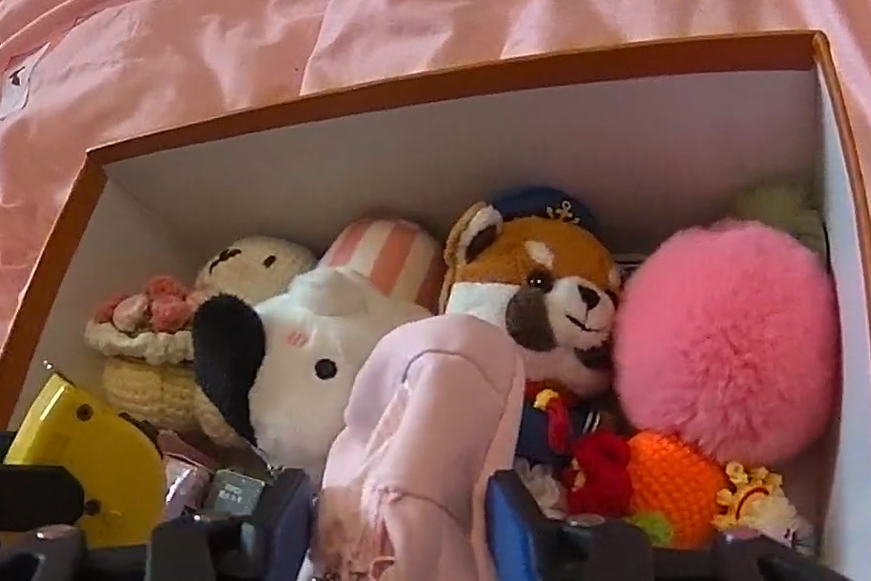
1. If the camera image is displayed rotated a half-turn, which side, right or left, would the black ear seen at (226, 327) be on relative to the pink pouch?
right
2. If the blue cap seen at (522, 202) and the black ear got mixed up and traded places, where would the blue cap seen at (522, 202) sit relative to the black ear afterward, right or left?
left
3. To bring the camera into contact with one of the pink pouch or the black ear, which needs less travel?
the pink pouch
4. If a sonar at the camera pinged, whose echo would come back first, the pink pouch or the blue cap seen at (522, 202)?
the pink pouch
